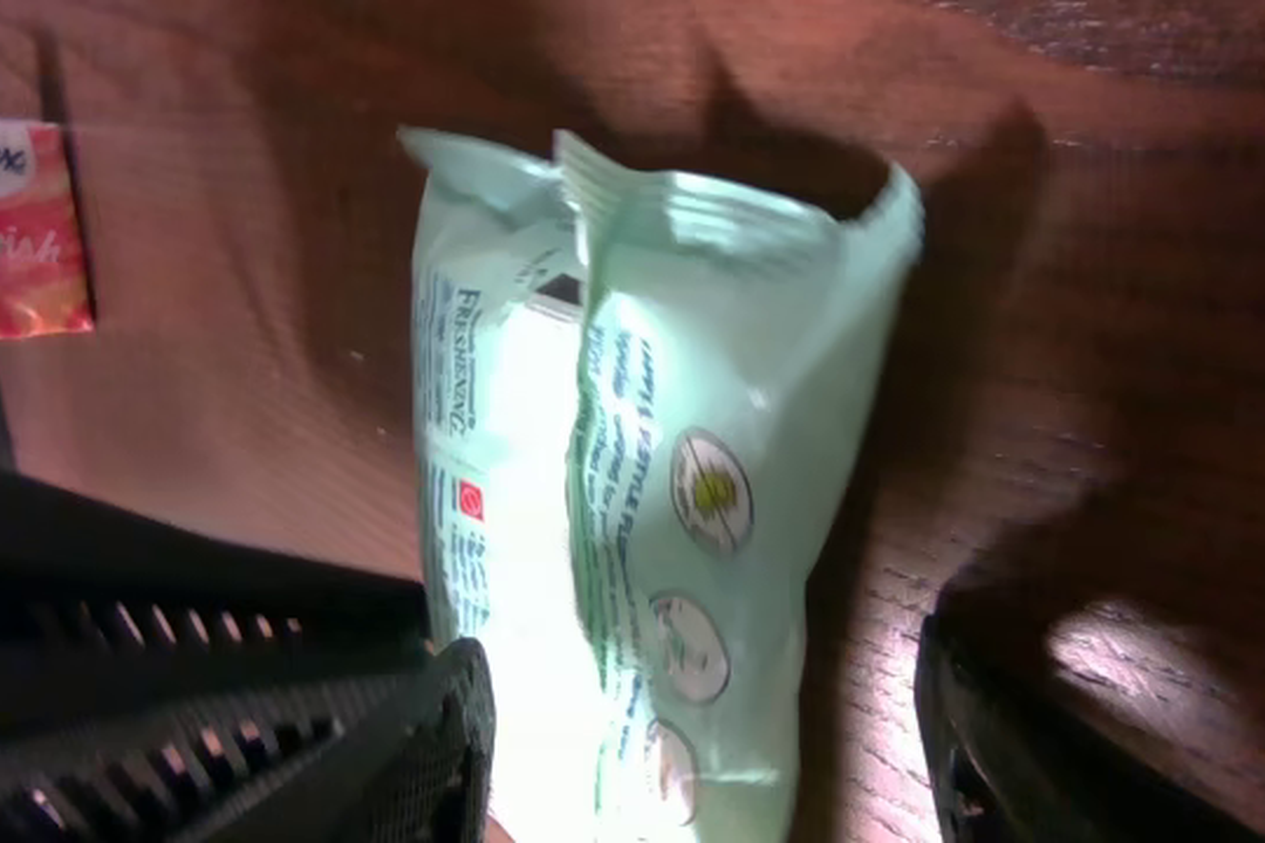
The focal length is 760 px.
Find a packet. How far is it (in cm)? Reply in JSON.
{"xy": [17, 268], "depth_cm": 26.1}
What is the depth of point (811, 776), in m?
0.11
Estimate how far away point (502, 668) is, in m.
0.11
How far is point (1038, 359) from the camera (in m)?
0.08
